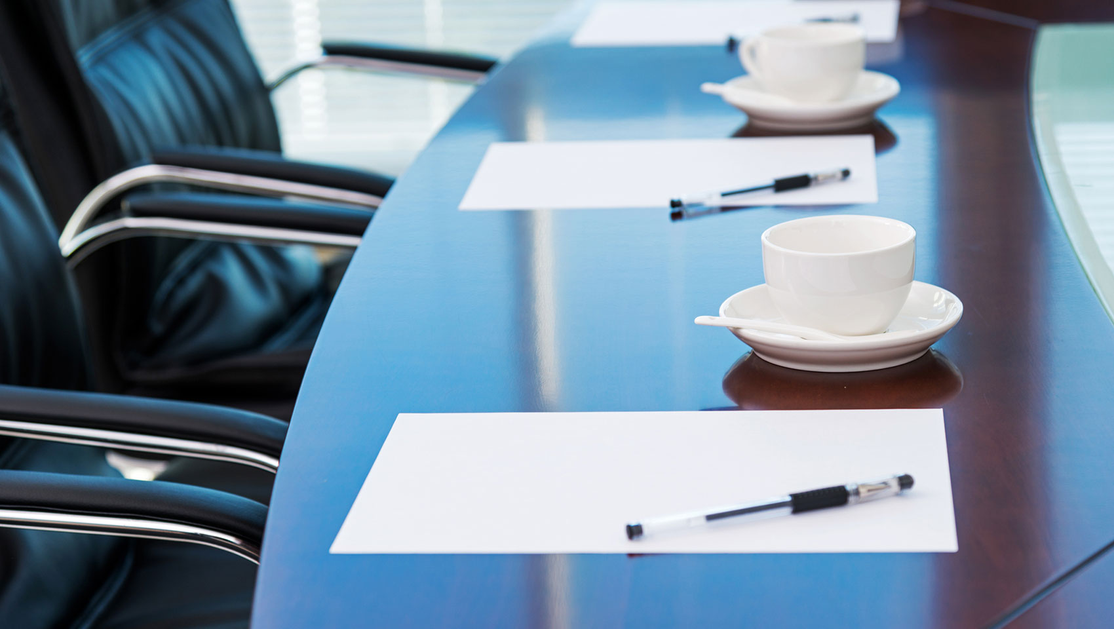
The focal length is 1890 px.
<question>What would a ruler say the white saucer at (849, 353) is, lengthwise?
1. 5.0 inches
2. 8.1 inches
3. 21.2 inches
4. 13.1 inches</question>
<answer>1. 5.0 inches</answer>
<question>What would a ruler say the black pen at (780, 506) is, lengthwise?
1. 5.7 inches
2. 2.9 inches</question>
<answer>1. 5.7 inches</answer>
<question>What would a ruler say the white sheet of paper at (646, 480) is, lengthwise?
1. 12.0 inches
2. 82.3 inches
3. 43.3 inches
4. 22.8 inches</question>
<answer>1. 12.0 inches</answer>
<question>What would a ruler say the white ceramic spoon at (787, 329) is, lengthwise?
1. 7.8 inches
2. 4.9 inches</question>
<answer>2. 4.9 inches</answer>
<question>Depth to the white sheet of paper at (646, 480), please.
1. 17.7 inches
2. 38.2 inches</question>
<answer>2. 38.2 inches</answer>
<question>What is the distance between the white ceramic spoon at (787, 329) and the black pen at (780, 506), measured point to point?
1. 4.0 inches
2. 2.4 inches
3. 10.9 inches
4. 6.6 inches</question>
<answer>4. 6.6 inches</answer>
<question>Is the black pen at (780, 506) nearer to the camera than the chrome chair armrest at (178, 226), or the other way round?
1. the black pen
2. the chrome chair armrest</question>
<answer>1. the black pen</answer>
